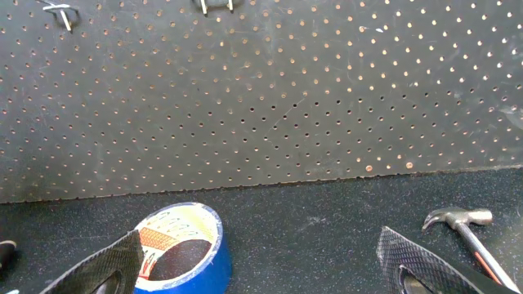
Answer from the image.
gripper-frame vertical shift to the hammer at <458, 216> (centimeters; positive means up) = -11
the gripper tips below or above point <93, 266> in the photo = above
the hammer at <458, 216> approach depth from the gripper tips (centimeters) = 13
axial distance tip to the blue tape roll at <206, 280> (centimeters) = 6
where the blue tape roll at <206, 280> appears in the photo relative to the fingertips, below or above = below
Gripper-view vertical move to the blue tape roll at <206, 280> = down
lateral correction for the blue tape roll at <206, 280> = left
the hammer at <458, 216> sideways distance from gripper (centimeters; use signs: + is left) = -19
